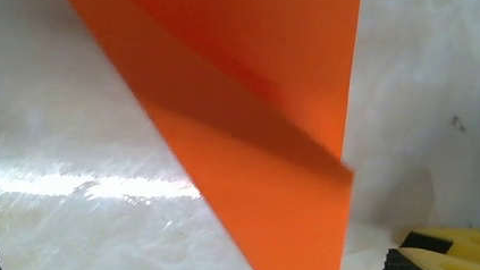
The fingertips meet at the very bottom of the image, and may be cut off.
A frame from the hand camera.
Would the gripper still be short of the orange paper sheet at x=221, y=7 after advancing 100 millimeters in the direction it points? no
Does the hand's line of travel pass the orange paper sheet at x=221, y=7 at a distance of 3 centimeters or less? no
